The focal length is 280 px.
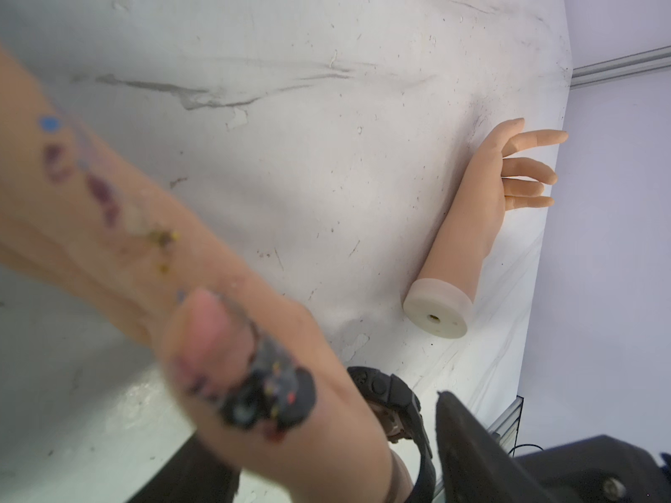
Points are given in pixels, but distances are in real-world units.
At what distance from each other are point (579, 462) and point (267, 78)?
0.670 feet

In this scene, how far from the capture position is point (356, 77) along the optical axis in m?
0.16

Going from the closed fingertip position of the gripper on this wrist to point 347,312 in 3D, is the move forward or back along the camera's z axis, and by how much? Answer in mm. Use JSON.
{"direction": "forward", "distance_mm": 86}

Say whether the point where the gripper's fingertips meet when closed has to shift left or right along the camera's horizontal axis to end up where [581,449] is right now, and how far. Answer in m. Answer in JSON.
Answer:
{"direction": "right", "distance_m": 0.104}

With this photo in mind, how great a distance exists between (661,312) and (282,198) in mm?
768

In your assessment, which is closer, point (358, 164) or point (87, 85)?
point (87, 85)

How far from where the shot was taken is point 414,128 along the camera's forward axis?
20.7cm

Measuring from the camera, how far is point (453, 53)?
0.23m

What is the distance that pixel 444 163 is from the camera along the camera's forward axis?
24.8cm

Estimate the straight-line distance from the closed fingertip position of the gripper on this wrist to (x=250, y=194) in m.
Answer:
0.09

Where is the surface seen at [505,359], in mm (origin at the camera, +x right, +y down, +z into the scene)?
(307, 182, 500)

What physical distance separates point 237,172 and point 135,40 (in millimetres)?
49

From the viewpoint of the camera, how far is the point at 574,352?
0.60m

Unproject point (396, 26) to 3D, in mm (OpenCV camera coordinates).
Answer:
(40, -136, 180)

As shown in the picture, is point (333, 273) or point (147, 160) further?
point (333, 273)

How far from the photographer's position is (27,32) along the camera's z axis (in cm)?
7.7

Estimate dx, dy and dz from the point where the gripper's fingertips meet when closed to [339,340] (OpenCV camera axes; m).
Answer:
(-0.001, 0.004, 0.084)

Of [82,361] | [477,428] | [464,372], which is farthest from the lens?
[464,372]

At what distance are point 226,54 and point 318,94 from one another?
0.05m

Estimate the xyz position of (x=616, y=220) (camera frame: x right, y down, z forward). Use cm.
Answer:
(59.9, -6.2, 57.9)

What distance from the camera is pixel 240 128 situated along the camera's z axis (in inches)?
4.69

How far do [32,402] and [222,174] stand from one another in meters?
0.09

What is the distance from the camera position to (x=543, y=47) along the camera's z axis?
425 millimetres

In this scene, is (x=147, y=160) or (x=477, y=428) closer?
(x=477, y=428)

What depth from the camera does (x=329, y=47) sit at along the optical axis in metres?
0.14

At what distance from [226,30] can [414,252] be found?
182 millimetres

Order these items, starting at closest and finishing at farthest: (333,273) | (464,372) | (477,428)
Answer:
(477,428) < (333,273) < (464,372)
